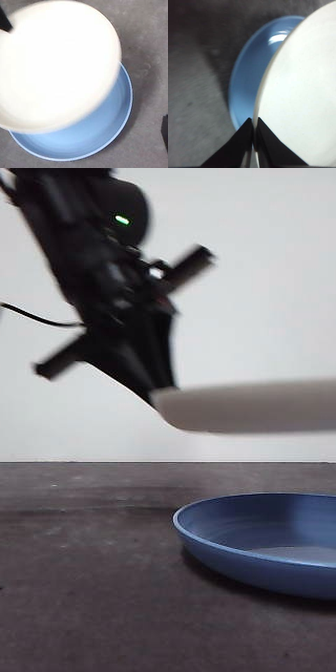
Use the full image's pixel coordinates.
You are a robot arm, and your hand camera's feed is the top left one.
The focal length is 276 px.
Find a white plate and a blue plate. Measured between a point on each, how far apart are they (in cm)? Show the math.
White plate: pixel (46, 65), depth ~ 37.9 cm
Blue plate: pixel (105, 125), depth ~ 40.4 cm
Gap in the image plane ~ 12.3 cm
Depth gap = 40.4 - 37.9 = 2.5 cm
Total distance = sqrt(gap in the image plane**2 + depth gap**2) = sqrt(12.3**2 + 2.5**2) = 12.6 cm
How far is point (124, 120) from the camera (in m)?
0.381
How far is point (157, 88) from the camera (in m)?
0.424
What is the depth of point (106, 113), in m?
0.415
